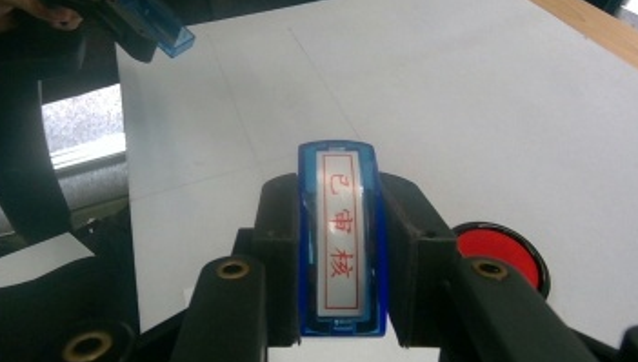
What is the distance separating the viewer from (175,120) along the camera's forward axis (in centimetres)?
37.0

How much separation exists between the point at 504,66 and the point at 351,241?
39.7 centimetres

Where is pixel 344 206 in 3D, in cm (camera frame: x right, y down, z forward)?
(0.6, 0.6, 9.3)

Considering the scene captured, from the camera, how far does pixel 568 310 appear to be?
252mm

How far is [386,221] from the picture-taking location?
9.1 cm

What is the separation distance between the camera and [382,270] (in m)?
0.090

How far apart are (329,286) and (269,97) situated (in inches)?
12.78

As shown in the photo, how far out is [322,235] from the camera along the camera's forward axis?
0.298 feet

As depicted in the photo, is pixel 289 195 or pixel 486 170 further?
pixel 486 170

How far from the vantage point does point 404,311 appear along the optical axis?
0.261 feet

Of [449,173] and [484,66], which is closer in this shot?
[449,173]

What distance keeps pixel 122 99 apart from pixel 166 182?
0.432 ft

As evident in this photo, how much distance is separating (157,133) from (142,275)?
0.144m

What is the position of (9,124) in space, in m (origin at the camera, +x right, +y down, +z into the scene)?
(-0.301, -0.055, 0.369)

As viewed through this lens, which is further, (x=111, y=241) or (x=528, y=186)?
(x=111, y=241)

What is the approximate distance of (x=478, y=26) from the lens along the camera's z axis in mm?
465

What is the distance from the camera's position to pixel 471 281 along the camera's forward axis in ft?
0.227

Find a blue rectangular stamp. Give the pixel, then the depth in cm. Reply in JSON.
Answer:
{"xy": [340, 237], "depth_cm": 9.1}
